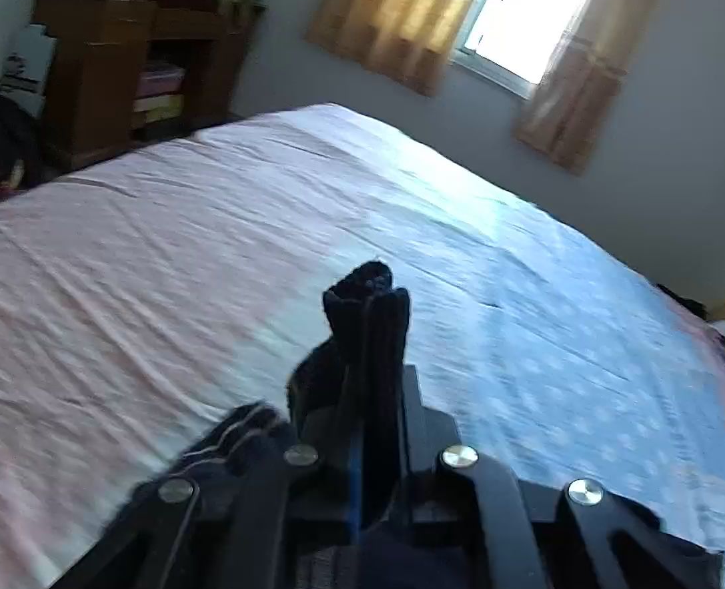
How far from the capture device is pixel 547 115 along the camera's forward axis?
1.63m

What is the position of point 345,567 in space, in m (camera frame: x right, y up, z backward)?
(-0.014, -0.187, -0.233)

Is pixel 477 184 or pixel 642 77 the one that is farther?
pixel 642 77

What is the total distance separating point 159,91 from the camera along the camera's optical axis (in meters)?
1.52

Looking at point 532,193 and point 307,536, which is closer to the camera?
point 307,536

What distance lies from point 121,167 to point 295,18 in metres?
1.82

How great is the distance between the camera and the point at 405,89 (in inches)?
72.16

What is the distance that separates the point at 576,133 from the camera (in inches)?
64.70

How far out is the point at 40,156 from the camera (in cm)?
117.3

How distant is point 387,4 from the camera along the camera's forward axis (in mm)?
1611

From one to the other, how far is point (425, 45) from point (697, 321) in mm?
1689

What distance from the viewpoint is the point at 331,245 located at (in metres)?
0.55

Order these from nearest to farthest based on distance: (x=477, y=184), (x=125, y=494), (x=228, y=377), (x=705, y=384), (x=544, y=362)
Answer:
(x=125, y=494), (x=228, y=377), (x=544, y=362), (x=705, y=384), (x=477, y=184)

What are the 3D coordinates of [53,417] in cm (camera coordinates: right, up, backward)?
(-22.1, -9.1, -22.1)

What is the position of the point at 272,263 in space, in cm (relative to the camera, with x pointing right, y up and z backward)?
(-10.4, 3.6, -46.3)

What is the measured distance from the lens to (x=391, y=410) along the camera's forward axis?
0.10m

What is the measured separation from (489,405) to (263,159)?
53.8 centimetres

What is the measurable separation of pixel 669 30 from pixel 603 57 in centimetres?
49.1

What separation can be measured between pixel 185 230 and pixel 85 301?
0.531 feet

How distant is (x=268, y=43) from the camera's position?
187.8cm

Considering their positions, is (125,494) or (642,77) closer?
(125,494)

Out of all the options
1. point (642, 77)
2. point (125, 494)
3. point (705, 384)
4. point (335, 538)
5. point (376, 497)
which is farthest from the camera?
point (642, 77)

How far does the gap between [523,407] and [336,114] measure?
3.164ft
